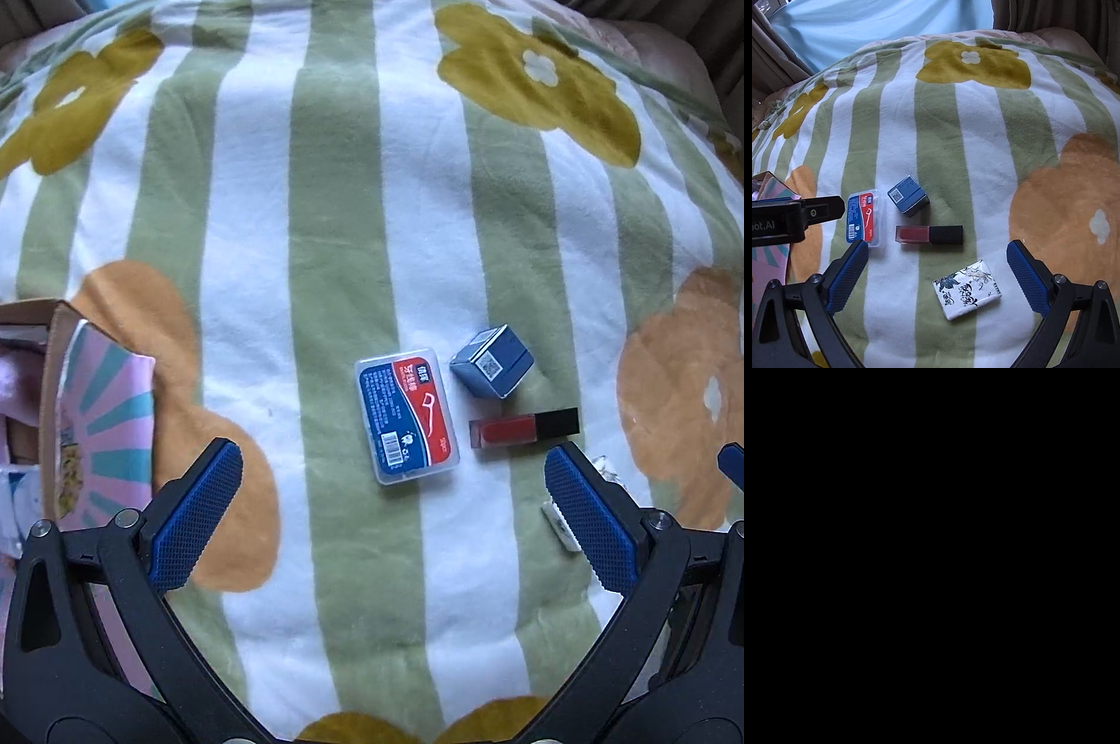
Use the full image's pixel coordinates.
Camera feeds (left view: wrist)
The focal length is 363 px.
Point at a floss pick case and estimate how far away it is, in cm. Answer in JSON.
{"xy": [407, 415], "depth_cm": 20.7}
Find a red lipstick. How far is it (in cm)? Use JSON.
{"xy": [524, 429], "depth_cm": 22.8}
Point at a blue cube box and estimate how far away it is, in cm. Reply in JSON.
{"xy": [492, 361], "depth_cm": 21.7}
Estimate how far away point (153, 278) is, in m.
0.217
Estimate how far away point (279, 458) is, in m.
0.210
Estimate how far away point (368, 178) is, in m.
0.246
